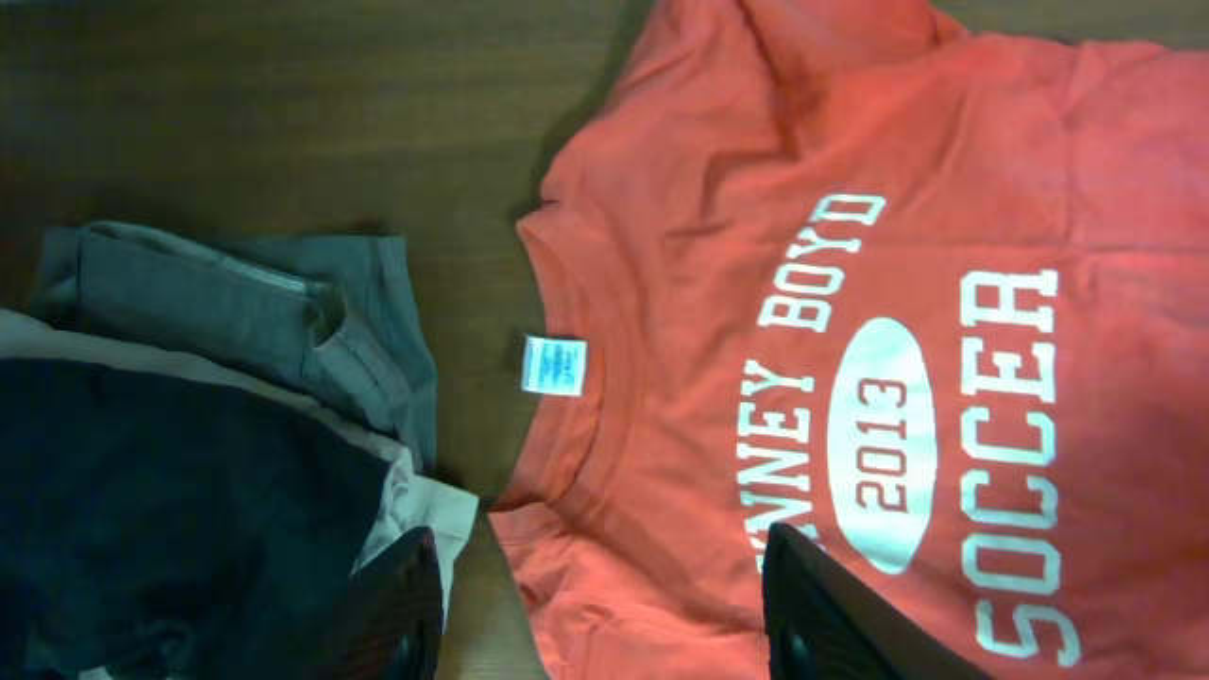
<question>Give me the width of the white neck label, please. I need it in mm. Leave out the unit.</question>
<answer>39</answer>
